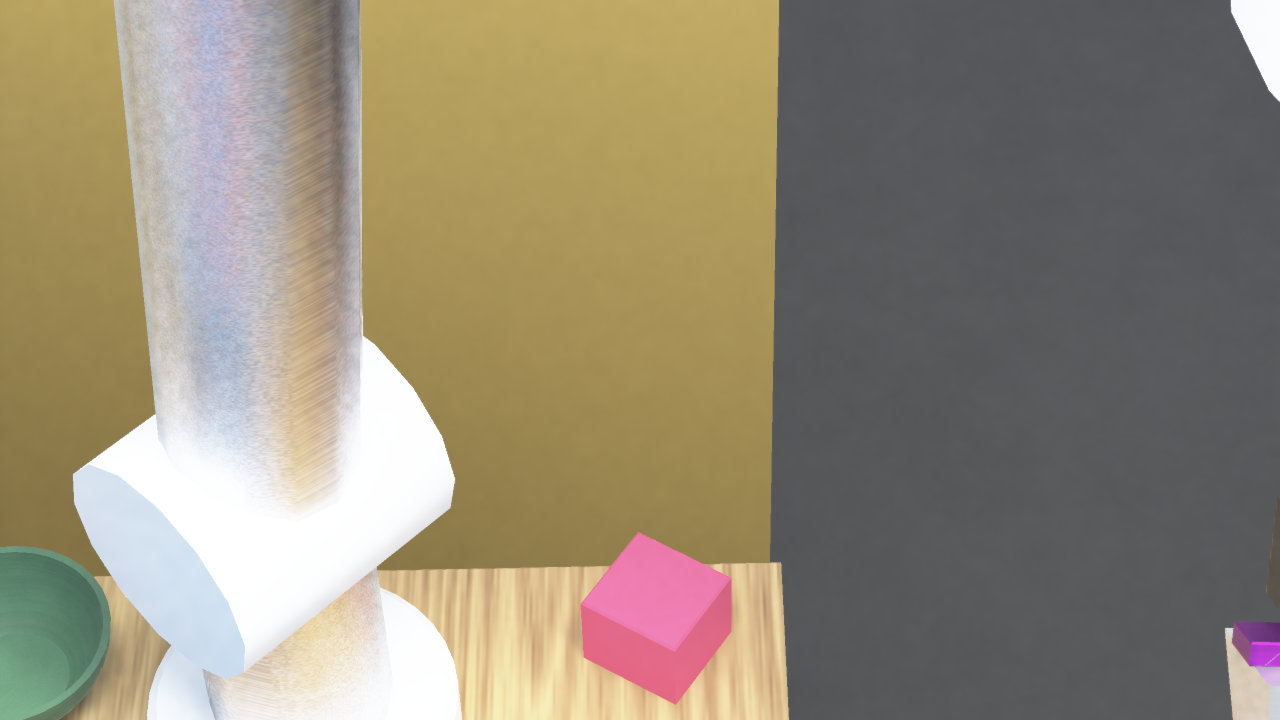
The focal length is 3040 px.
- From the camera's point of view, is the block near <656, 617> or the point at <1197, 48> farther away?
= point at <1197, 48>
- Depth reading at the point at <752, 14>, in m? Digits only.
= 1.41
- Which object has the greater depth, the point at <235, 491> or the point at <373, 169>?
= point at <373, 169>
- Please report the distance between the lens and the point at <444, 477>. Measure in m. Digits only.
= 1.06
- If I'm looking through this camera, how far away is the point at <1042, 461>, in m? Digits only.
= 2.38
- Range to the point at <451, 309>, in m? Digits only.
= 1.56
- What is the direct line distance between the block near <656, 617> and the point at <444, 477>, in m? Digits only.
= 0.15
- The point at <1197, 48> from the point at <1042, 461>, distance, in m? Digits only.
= 0.50
